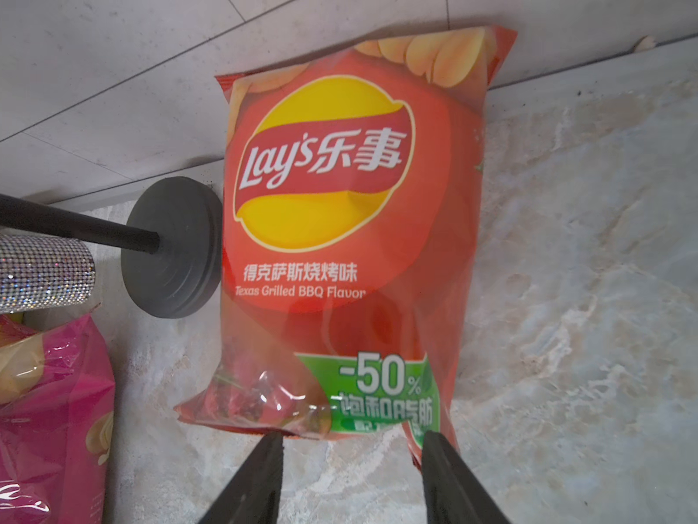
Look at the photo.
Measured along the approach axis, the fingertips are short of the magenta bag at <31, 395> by 89 millimetres.
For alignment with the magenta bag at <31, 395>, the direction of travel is left.
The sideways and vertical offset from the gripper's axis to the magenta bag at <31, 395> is 234 millimetres to the left and 78 millimetres down.
